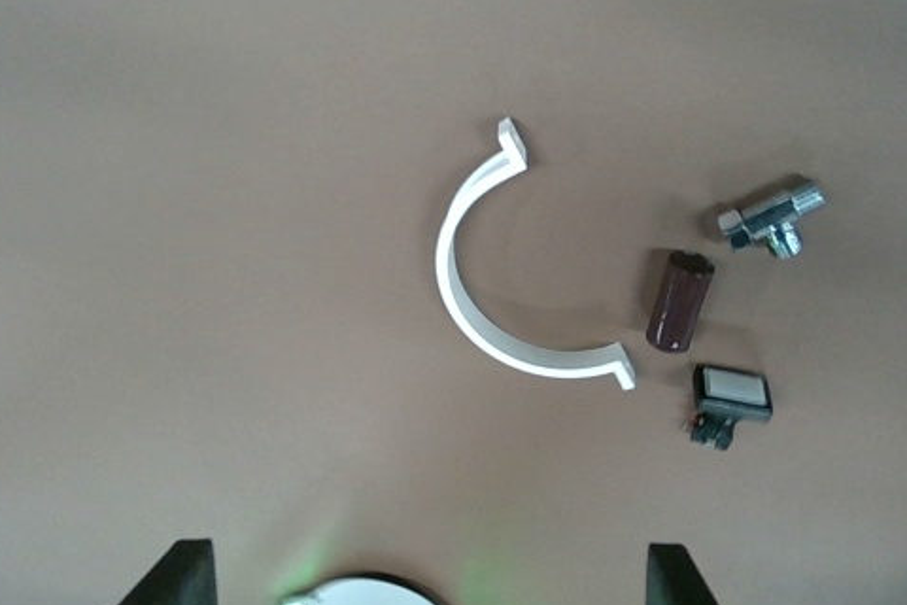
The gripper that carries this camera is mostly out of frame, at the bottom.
How far to the left or right of where the gripper is pointing is the white curved clamp seen at 552,363?
=> right 6.2 centimeters
how much further does the gripper need to advance to be level with the white curved clamp seen at 552,363
=> 34.5 centimeters
